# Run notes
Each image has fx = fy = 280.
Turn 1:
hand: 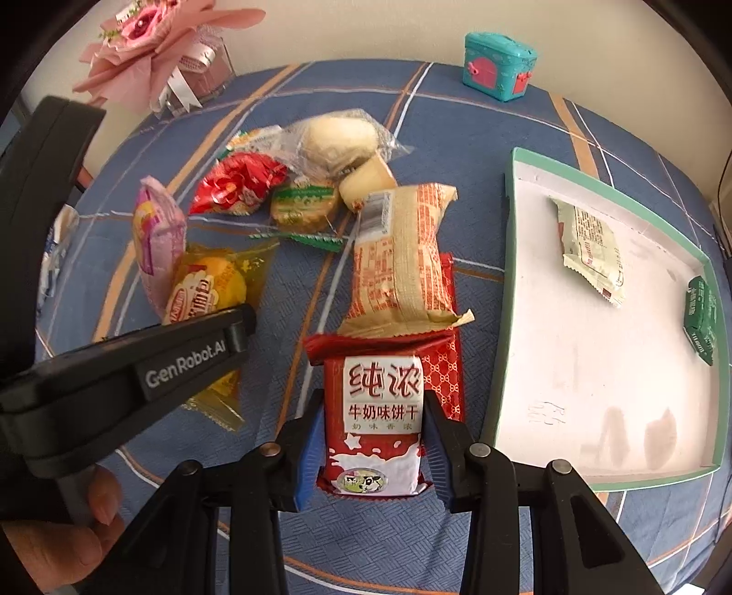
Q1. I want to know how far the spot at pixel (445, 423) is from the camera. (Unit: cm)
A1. 9.0 cm

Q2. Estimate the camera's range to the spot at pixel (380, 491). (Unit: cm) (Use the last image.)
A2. 10.0 cm

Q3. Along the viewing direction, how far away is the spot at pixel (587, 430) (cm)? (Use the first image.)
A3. 12.9 cm

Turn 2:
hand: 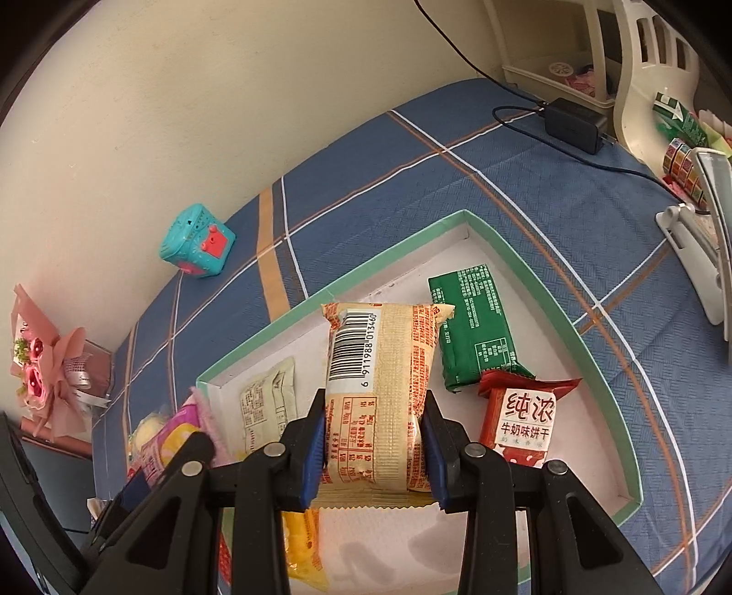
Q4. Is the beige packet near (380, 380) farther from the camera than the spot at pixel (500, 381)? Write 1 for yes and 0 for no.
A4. 0

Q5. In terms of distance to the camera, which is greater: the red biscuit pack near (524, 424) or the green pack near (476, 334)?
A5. the green pack

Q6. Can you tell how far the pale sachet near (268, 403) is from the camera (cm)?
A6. 20.3 cm

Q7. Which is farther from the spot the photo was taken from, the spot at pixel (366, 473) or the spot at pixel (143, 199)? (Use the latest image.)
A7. the spot at pixel (143, 199)

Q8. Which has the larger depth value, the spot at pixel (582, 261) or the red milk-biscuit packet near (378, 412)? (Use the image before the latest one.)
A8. the spot at pixel (582, 261)

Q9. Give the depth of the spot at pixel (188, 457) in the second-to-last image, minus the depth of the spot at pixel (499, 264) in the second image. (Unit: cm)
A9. -3.9 cm

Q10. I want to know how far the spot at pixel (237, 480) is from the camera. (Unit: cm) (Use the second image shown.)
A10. 6.6 cm

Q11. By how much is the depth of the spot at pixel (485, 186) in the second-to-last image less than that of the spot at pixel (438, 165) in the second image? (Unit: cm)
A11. 6.1 cm

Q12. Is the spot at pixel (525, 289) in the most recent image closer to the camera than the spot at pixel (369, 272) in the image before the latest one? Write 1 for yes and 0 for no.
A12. 0

